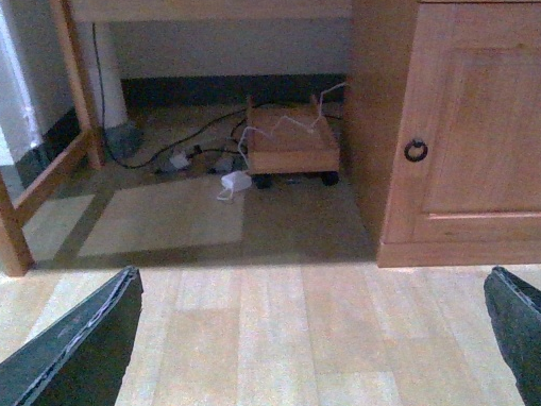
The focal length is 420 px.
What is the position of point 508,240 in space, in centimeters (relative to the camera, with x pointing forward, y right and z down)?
(88.6, 50.3, 8.0)

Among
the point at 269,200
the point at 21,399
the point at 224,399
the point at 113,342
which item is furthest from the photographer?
the point at 269,200

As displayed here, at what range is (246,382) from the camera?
692 millimetres

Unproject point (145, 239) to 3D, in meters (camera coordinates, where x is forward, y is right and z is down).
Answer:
(1.011, -0.298, 0.086)

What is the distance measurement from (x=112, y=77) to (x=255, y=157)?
526 millimetres

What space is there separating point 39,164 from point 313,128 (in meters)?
0.81

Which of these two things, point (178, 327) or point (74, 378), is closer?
point (74, 378)

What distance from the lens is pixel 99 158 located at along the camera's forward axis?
4.273 feet

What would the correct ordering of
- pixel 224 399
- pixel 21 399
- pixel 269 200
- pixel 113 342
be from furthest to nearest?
pixel 269 200, pixel 224 399, pixel 113 342, pixel 21 399

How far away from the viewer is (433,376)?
68.9cm

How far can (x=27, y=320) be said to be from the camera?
803 millimetres

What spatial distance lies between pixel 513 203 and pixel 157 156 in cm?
100.9

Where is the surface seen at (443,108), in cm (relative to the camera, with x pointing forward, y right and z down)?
(73.2, 30.4, -16.5)

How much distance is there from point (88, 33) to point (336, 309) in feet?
3.30

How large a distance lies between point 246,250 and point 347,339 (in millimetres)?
320

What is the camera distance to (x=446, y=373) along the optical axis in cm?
69.3

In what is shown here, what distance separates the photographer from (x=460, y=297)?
83.1 centimetres

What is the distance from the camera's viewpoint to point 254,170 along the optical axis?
1.23 meters

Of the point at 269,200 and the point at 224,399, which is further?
the point at 269,200

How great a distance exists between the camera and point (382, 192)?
869 mm

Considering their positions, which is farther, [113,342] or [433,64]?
[433,64]

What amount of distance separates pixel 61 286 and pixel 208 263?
30.5cm

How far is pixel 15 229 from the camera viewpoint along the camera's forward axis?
2.875 ft
